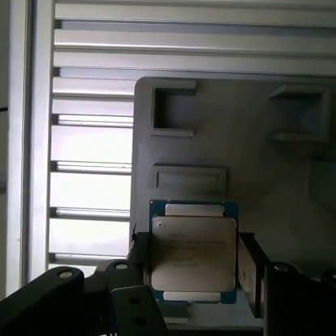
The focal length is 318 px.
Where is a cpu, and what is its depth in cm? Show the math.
Location: (194, 259)
Opposite edges: (192, 301), (193, 202)
Size in pixels = √((193 - 192)² + (301 - 202)²) = 99 px
Real size ≈ 4.9 cm
Depth = focal length · real size / size in pixels = 318 · 4.9 / 99 = 15.7 cm
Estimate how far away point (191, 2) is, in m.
0.26
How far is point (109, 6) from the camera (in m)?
0.26
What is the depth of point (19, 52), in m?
0.26
